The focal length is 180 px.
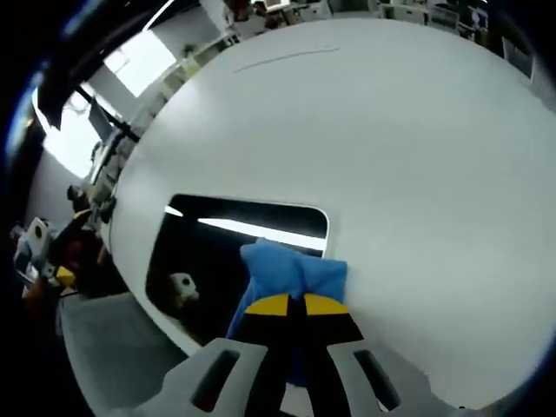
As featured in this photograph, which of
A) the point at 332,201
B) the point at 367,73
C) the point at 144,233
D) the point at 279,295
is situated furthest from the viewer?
the point at 144,233

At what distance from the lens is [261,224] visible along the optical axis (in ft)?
0.533

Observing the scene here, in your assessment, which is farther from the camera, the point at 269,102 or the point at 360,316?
the point at 269,102

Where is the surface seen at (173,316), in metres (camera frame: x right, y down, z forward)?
(-0.133, 0.122, 0.158)

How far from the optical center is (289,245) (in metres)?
0.146

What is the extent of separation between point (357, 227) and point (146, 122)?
4.740 m

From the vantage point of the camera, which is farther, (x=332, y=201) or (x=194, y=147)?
(x=194, y=147)

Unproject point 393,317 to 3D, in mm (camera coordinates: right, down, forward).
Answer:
(78, 77, 101)

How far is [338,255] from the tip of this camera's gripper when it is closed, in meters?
0.036

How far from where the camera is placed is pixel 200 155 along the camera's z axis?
257 millimetres

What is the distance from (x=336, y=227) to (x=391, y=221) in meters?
0.045

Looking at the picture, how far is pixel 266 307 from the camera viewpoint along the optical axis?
0.089 metres

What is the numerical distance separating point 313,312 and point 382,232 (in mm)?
83

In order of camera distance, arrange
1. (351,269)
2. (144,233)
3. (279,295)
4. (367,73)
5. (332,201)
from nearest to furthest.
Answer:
1. (279,295)
2. (351,269)
3. (332,201)
4. (367,73)
5. (144,233)

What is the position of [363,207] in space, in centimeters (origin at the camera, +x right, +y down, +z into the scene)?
(6.2, -0.4, 14.2)

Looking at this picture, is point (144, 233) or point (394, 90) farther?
point (144, 233)

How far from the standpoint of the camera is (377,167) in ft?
0.494

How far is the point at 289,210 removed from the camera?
0.158 metres

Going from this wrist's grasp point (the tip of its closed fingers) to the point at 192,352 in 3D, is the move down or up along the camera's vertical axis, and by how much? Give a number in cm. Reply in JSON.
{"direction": "down", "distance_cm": 10.0}

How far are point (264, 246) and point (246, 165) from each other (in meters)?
0.116

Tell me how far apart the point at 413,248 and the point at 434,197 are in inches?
2.03

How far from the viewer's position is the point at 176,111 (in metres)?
0.441

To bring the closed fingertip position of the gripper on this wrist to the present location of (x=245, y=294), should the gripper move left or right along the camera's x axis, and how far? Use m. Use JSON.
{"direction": "left", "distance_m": 0.044}

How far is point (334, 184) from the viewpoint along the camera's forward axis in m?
0.159

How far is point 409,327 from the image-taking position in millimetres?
93

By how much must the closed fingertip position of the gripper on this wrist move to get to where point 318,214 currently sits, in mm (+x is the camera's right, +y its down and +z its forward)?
(14, -54, 20)

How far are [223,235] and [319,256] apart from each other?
9.6 centimetres
